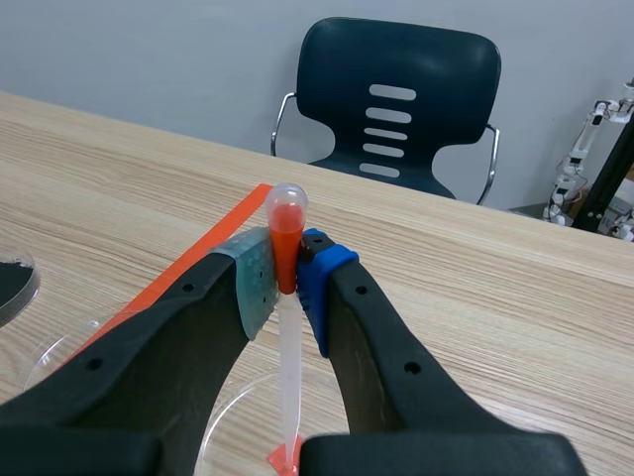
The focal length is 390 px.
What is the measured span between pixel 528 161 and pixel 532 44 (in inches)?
18.60

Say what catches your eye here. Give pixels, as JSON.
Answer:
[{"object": "pipette", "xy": [286, 377]}]

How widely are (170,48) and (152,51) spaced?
0.04 m

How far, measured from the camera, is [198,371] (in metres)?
0.09

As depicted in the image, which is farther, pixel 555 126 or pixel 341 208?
pixel 555 126

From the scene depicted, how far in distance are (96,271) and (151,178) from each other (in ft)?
0.46

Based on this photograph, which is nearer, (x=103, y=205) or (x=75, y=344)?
(x=75, y=344)

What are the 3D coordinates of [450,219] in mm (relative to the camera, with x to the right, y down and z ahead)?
(122, -16, 373)

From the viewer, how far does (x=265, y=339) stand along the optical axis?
0.810 ft

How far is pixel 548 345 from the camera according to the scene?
0.850ft

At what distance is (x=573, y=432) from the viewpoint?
0.21m

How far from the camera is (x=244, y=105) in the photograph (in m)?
1.03

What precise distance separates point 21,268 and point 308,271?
0.893 ft

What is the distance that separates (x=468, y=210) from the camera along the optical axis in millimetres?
386

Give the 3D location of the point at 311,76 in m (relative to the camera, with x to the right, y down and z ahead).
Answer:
(-0.026, -0.371, 0.901)

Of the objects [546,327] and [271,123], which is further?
[271,123]

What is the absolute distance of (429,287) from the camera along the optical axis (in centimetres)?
29.7

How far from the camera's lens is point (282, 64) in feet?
3.23
